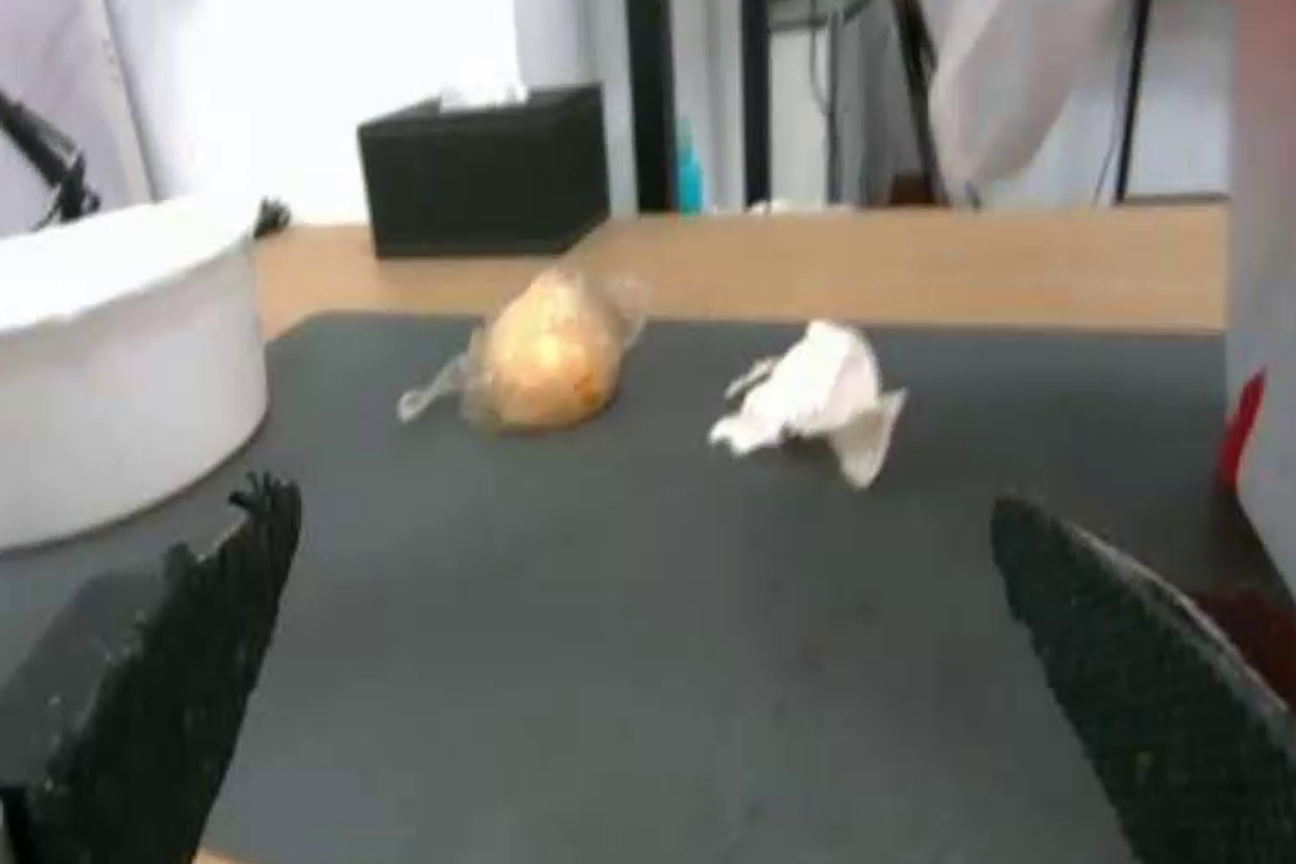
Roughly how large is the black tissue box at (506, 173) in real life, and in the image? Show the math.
Actual size ≈ 22.5 cm
Edges: (365, 185), (604, 166)
Apparent size = √((604 - 365)² + (185 - 166)²) = 240 px
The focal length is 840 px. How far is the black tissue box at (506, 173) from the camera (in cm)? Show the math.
Distance from the camera = focal length · actual size / apparent size = 840 · 22.5 / 240 = 78.8 cm
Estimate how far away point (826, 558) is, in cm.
34.6
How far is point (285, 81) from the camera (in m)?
0.943
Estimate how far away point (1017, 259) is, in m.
0.588
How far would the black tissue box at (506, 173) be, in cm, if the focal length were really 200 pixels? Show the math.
Distance from the camera = focal length · actual size / apparent size = 200 · 22.5 / 240 = 18.8 cm
